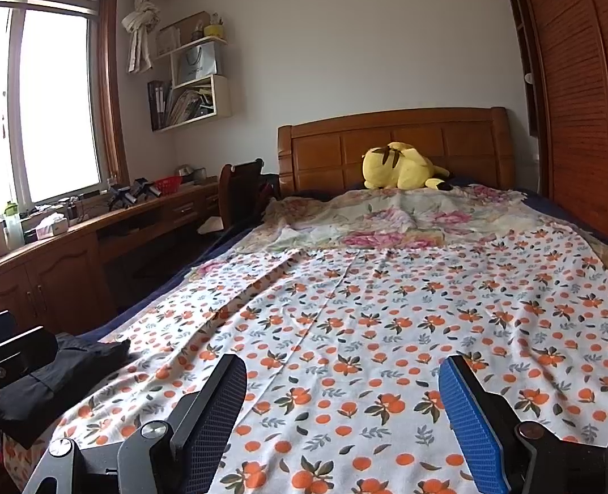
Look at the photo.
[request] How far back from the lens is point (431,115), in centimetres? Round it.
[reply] The camera is 178 centimetres from point (431,115).
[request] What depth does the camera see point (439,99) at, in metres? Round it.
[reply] It's 1.73 metres away.
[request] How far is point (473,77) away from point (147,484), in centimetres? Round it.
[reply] 212 centimetres or so.
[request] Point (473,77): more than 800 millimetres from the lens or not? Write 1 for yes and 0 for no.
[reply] 1
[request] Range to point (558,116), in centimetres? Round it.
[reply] Roughly 107 centimetres.
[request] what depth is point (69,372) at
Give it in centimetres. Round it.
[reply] I'd estimate 51 centimetres.
